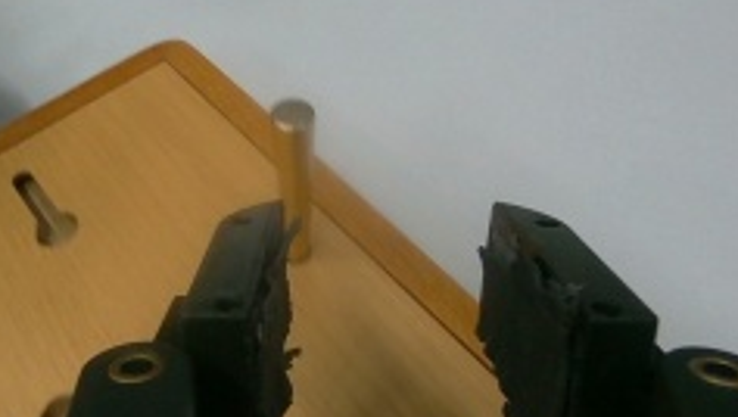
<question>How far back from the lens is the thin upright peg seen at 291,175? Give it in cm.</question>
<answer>13.4</answer>
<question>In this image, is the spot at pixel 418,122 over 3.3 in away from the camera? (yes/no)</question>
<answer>yes</answer>
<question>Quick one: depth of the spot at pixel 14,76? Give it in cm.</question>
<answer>21.8</answer>
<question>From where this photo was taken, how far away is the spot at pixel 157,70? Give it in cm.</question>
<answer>18.4</answer>
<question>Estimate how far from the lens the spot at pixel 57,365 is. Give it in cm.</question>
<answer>13.1</answer>
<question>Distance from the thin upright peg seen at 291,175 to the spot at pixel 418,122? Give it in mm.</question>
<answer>71</answer>
